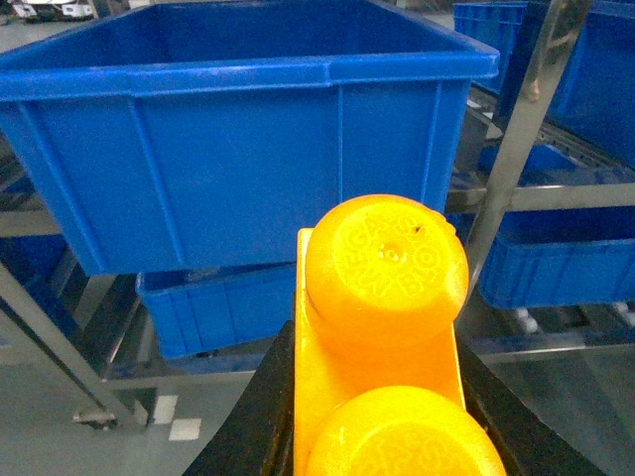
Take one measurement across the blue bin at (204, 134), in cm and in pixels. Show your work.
True size ≈ 32.5 cm
Endpoints: (13, 146), (462, 119)
Apparent size = √((462 − 13)² + (146 − 119)²) = 450 px
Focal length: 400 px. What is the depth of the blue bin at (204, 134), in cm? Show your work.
Distance from the camera = focal length × true size ÷ apparent size = 400 × 32.5 ÷ 450 = 28.9 cm
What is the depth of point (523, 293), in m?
0.87
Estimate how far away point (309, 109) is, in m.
0.28
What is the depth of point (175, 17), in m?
0.62
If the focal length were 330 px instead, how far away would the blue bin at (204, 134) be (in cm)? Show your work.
Distance from the camera = focal length × true size ÷ apparent size = 330 × 32.5 ÷ 450 = 23.8 cm
